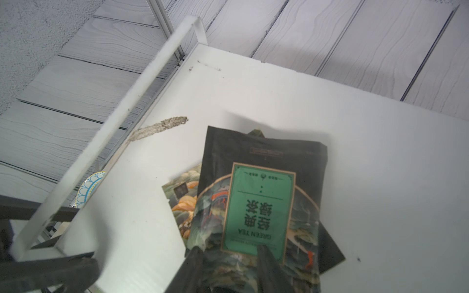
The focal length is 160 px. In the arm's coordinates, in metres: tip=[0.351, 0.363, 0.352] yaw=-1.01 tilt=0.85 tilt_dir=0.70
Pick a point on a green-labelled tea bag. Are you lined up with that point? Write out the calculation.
Green-labelled tea bag: at (259, 208)
Spot straight below the gripper: (232, 249)
Gap right in the image ≈ 0.016 m
Gap up in the image ≈ 0.020 m
Image right, in the arm's axes = (cos(yaw), sin(yaw)) = (cos(-1.01), sin(-1.01)) = (0.532, -0.847)
Image up, in the arm's axes = (-sin(yaw), cos(yaw)) = (0.847, 0.532)
Move = gap right × image right + gap up × image up = 0.016 × (0.532, -0.847) + 0.020 × (0.847, 0.532) = (0.025, -0.003) m
Goal = tip + move = (0.351, 0.363) + (0.025, -0.003) = (0.376, 0.360) m
Distance to move = √(0.025² + (-0.003)²) = 0.025 m
Lined up (within 0.02 m)? 0.025 ≥ 0.02, so no
